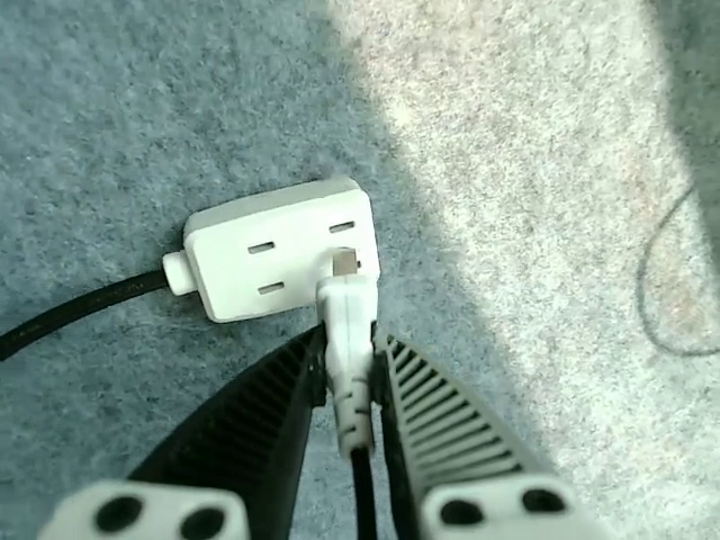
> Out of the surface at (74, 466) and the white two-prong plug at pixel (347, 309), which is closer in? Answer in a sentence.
Of the surface at (74, 466) and the white two-prong plug at pixel (347, 309), the lower depth value goes to the white two-prong plug at pixel (347, 309).
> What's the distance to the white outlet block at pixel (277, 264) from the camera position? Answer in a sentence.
Along the camera's viewing axis, the white outlet block at pixel (277, 264) is 136 mm out.
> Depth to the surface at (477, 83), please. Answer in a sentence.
The surface at (477, 83) has a depth from the camera of 149 mm.
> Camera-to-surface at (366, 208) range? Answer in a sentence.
The surface at (366, 208) sits 136 mm from the camera.
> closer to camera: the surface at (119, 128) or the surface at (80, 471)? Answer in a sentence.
Looking at the surface at (119, 128) and the surface at (80, 471), the camera sits closer to the surface at (119, 128).
